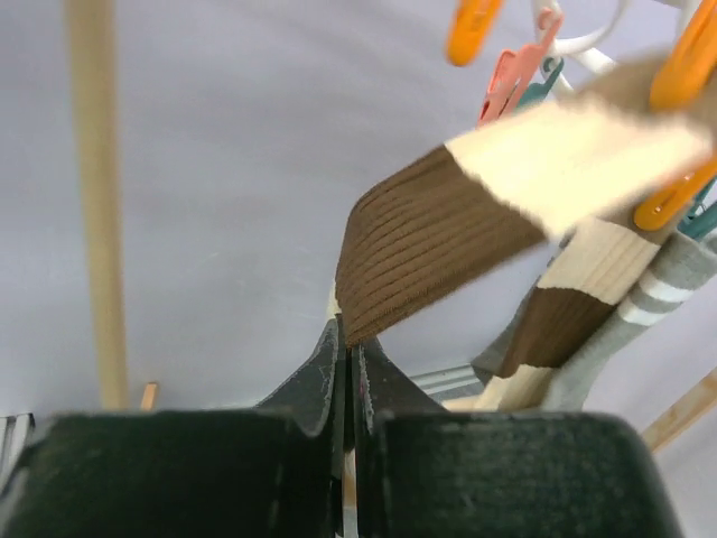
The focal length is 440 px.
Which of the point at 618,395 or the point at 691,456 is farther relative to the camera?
the point at 618,395

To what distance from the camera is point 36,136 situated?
31.3cm

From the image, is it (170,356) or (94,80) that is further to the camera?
(170,356)

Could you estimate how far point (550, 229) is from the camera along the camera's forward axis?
4.53 inches

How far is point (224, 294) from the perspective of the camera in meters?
0.476

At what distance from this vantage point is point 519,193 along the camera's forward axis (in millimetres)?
125

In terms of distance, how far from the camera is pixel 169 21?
302mm

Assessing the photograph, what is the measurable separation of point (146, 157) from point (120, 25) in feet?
0.315

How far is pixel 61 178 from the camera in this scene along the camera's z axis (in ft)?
1.106

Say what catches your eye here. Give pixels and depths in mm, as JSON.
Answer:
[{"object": "brown sock", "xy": [437, 241], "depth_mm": 121}]

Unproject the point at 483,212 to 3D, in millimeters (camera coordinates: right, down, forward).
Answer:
(36, -16, 123)

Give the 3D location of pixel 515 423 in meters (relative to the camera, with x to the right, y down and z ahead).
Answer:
(0.012, 0.012, 0.034)

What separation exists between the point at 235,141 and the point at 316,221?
124 mm

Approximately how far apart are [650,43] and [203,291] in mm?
567

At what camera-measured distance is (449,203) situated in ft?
0.423

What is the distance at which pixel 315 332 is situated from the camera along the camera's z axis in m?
0.577

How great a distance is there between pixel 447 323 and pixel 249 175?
16.80 inches

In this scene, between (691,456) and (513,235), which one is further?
(691,456)
